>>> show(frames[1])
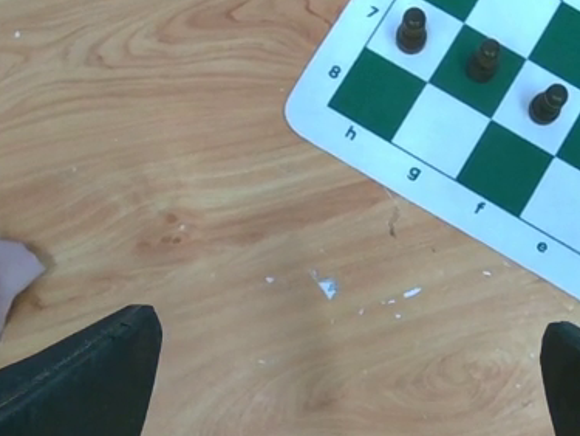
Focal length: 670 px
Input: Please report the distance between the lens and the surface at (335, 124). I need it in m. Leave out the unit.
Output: 0.341
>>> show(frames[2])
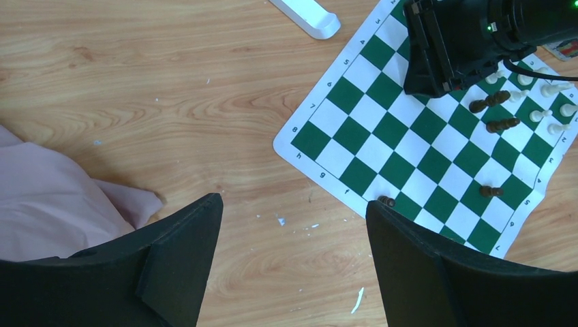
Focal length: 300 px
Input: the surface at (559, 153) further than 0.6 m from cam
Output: Nope.
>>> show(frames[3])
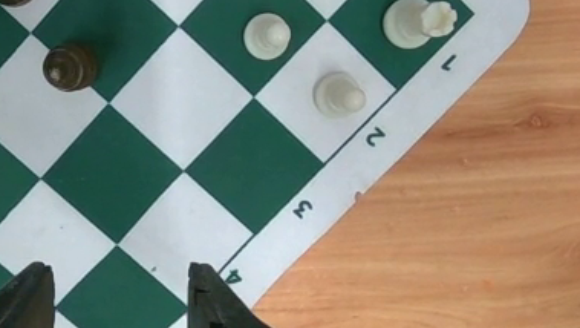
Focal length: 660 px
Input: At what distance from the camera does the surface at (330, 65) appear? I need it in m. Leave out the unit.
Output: 0.249
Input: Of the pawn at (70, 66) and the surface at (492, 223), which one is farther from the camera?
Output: surface at (492, 223)
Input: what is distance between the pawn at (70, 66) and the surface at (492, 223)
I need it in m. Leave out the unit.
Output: 0.172
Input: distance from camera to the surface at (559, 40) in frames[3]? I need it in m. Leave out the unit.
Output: 0.267
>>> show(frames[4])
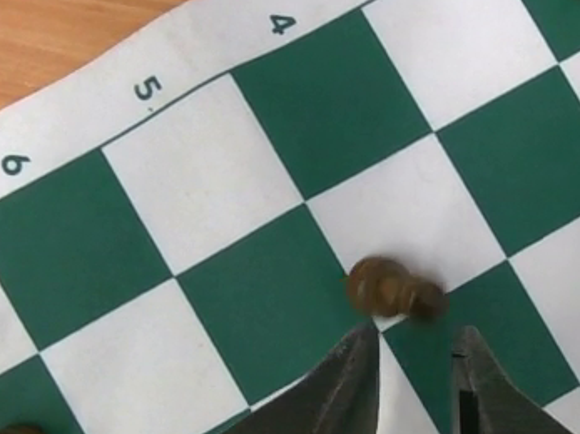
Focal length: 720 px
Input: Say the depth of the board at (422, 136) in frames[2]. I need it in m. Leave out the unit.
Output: 0.385
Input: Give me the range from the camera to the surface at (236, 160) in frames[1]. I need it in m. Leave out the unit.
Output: 0.344
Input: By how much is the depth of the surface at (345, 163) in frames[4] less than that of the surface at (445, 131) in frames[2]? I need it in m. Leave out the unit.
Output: 0.206
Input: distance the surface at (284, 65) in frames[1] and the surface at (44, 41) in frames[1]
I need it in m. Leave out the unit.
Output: 0.126
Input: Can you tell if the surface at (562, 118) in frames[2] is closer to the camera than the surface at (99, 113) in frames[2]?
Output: Nope.
